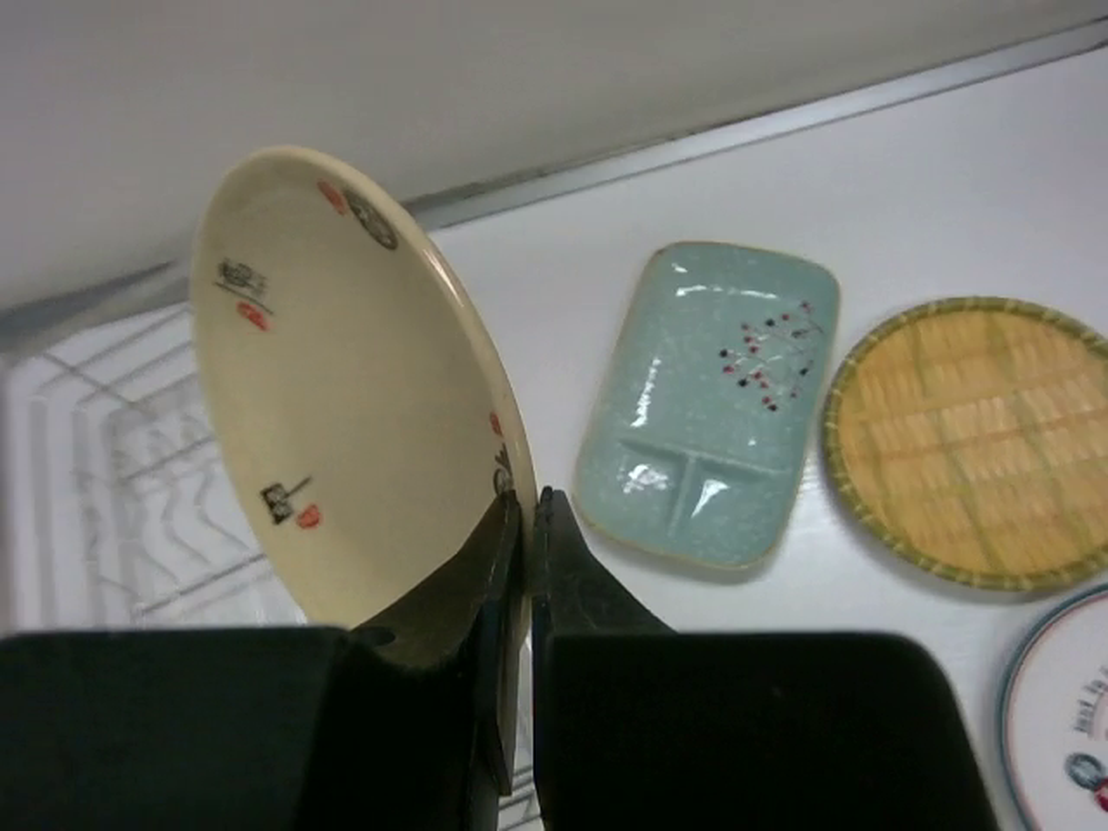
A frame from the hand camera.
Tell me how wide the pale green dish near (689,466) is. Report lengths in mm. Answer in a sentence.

The width of the pale green dish near (689,466) is 136 mm.

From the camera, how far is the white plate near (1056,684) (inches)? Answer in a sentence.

The white plate near (1056,684) appears at a camera distance of 14.4 in.

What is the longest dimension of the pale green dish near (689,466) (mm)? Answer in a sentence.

The longest side of the pale green dish near (689,466) is approximately 213 mm.

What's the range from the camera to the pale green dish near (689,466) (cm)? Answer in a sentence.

From where the picture was taken, the pale green dish near (689,466) is about 43.6 cm away.

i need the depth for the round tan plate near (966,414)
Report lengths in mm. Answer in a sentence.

The round tan plate near (966,414) sits 411 mm from the camera.

